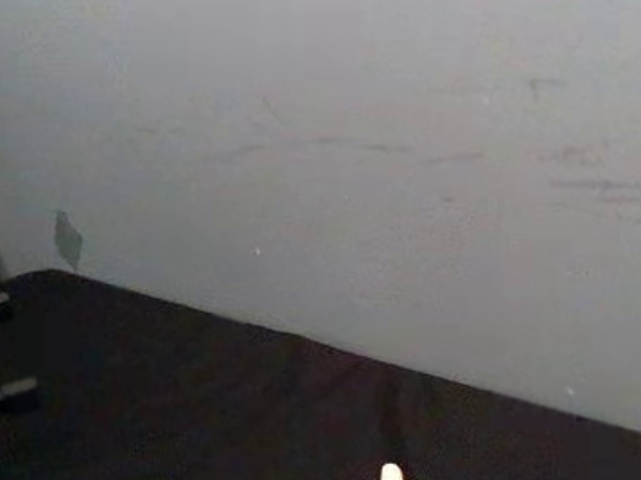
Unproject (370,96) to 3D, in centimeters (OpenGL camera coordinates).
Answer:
(3.5, 9.7, -48.6)

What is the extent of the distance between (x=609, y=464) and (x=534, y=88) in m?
0.23

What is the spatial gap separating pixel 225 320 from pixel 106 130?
0.723ft

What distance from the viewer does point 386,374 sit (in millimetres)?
536

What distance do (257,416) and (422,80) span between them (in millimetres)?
266

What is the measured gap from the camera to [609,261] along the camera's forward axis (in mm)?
414

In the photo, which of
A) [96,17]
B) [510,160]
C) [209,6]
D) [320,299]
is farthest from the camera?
[96,17]

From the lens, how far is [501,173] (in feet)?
1.45

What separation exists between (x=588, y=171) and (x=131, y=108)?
42.9cm

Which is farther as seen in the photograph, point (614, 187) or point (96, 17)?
point (96, 17)

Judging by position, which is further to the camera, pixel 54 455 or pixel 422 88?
pixel 54 455

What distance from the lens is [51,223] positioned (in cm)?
86.1

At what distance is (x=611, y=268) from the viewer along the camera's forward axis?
415 mm

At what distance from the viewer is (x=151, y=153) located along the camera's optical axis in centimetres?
67.5

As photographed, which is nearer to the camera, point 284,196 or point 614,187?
point 614,187

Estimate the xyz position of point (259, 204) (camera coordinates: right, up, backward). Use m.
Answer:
(-0.051, 0.029, -0.601)

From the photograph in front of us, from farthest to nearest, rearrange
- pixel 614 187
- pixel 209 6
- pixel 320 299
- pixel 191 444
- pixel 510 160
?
1. pixel 320 299
2. pixel 209 6
3. pixel 191 444
4. pixel 510 160
5. pixel 614 187

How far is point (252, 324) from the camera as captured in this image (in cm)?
65.7

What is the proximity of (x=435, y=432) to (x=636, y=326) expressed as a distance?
146mm

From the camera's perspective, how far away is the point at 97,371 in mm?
632

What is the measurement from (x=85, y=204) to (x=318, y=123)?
0.37 metres

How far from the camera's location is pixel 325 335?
604 millimetres

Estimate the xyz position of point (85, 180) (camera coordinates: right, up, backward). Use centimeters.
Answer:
(-25.0, 6.2, -77.2)
